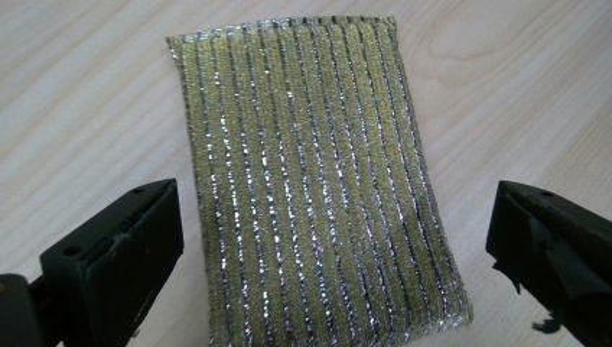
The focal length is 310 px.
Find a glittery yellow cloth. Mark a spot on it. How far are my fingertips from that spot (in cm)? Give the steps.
Where the fingertips would meet: at (332, 194), depth ≈ 11.4 cm
Glittery yellow cloth: at (332, 271), depth ≈ 11.0 cm
Forward = object depth - fingertip depth = 11.0 - 11.4 = -0.4 cm
Right of the fingertips ≈ 0.0 cm
Down from the fingertips ≈ 2.7 cm
Straight-line distance = √(forward² + right² + down²) = √((-0.4)² + 0.0² + 2.7²) = 2.7 cm
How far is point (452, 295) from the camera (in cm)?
11.0
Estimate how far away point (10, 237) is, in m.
0.115
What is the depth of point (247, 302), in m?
0.107
